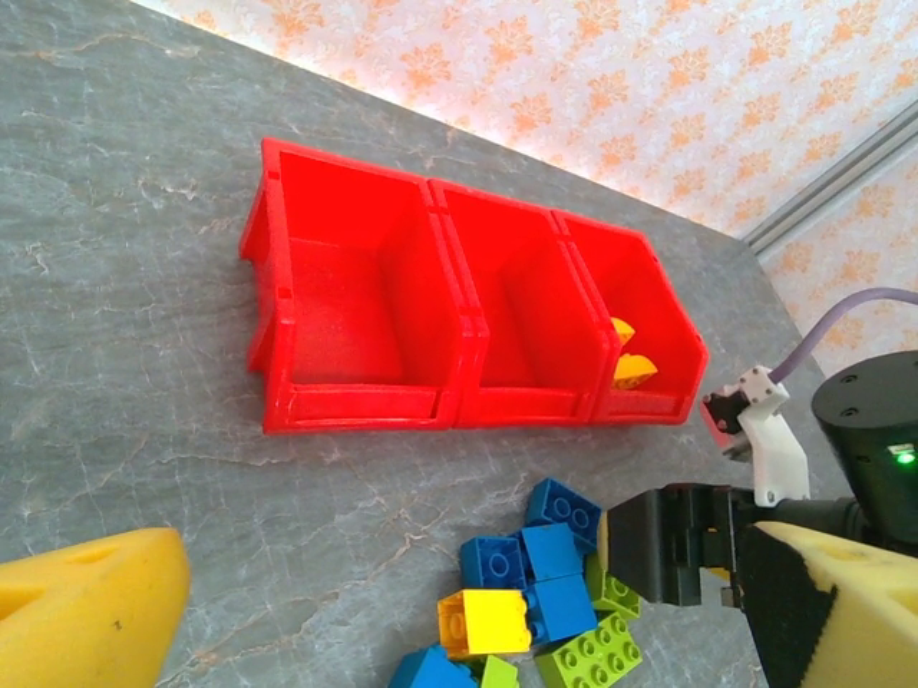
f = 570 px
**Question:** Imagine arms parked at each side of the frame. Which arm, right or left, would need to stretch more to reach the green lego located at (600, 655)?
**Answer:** Left.

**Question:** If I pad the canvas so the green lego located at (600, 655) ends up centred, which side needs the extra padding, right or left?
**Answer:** Right.

